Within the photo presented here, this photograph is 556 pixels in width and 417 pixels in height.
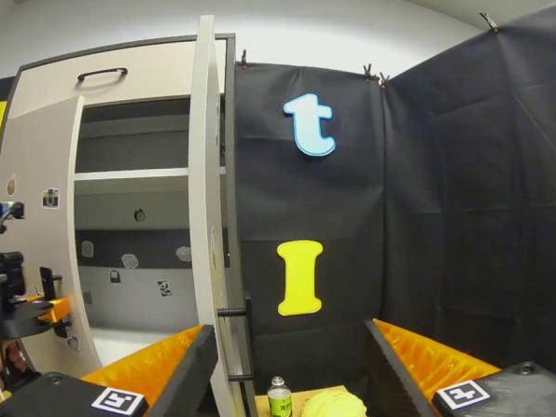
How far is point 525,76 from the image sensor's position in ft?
1.794

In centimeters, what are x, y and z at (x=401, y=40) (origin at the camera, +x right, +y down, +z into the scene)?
(78.1, -119.4, 150.4)

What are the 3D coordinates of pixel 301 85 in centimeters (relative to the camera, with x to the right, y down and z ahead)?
(8.4, -49.6, 98.5)

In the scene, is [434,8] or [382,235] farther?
[434,8]

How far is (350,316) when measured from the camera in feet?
2.773

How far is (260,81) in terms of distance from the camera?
3.163 feet

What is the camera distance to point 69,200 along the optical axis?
0.296 metres

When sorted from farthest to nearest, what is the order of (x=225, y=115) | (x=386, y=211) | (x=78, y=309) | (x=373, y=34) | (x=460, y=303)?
(x=373, y=34) → (x=386, y=211) → (x=460, y=303) → (x=225, y=115) → (x=78, y=309)

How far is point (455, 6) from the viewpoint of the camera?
5.298 feet

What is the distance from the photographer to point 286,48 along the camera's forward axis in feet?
3.822

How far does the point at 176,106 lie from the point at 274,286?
0.584 metres

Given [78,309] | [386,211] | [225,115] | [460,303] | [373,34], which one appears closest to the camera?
[78,309]

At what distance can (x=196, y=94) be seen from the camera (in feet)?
0.829

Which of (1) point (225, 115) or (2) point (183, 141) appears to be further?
(2) point (183, 141)

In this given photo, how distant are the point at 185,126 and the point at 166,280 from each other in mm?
446

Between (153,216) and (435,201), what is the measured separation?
80.6 centimetres

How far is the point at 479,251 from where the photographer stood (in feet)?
2.186

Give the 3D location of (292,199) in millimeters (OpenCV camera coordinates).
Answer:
(42, -30, 869)

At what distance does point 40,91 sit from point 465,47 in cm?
122.7

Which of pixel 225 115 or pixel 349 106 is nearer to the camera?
pixel 225 115

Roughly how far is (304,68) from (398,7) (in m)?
1.425

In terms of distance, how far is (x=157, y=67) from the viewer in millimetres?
465

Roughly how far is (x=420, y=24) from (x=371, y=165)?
1.640 m
